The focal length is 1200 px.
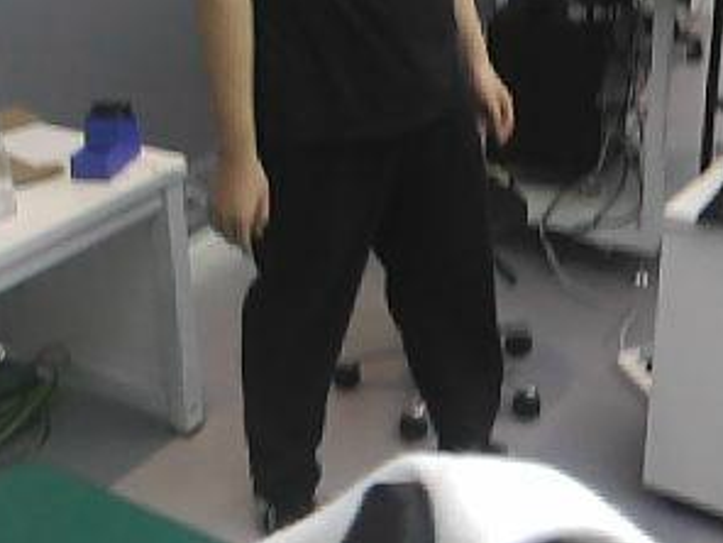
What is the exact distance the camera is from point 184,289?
2.60 meters

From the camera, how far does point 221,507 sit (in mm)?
2505

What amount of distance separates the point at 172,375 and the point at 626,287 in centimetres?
131.7

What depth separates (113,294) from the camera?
2.70m

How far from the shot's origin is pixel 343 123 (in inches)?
70.96

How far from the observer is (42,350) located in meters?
2.94

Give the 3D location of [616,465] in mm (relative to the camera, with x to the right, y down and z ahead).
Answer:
(549, 418, 2575)

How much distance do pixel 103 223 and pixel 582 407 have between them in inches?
46.38

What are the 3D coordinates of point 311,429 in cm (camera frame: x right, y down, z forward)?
(-9.1, 28.8, 222.1)

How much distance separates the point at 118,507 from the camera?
1085 millimetres

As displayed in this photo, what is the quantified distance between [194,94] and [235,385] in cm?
89.7

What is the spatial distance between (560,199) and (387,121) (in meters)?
1.92

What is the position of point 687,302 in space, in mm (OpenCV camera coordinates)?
(620, 58, 2261)

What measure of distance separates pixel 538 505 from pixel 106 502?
1029 millimetres

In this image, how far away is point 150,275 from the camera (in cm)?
260.3

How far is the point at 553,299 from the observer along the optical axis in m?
3.26

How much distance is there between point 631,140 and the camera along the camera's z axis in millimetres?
3647

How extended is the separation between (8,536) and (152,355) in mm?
1661
